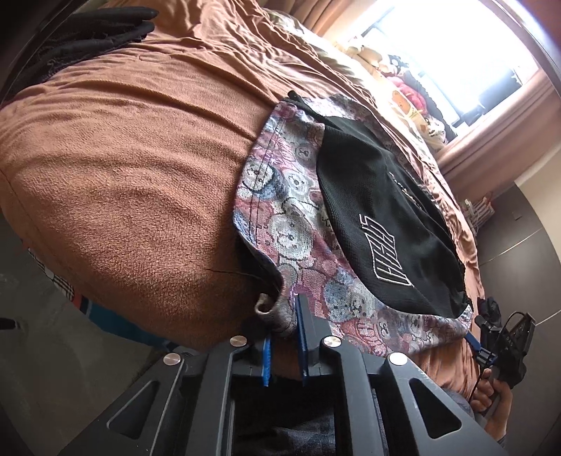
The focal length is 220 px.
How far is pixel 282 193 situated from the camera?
17.2 centimetres

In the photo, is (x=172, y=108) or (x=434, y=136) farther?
(x=434, y=136)

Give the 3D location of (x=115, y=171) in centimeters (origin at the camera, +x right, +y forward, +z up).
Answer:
(-11.2, 10.6, 4.8)

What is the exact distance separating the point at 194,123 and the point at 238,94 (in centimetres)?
11.7

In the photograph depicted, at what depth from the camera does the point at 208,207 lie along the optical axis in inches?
5.31

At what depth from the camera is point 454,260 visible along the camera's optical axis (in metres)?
0.307

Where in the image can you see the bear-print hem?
[277,312]

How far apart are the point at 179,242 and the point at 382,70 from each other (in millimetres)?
1843

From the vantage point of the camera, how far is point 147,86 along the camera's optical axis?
160mm

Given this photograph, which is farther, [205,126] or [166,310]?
[205,126]

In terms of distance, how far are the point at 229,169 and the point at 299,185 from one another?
70 mm

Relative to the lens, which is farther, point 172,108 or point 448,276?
point 448,276

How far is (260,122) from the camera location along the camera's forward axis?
0.230 meters

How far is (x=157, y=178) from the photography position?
0.122 metres

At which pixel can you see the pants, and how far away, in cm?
[351, 224], 20.5 cm

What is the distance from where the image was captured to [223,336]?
0.107m

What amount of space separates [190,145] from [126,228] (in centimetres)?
8.9

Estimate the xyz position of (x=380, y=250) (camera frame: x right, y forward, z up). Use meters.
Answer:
(0.107, 0.216, -0.009)

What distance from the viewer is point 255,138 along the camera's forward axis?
0.658ft
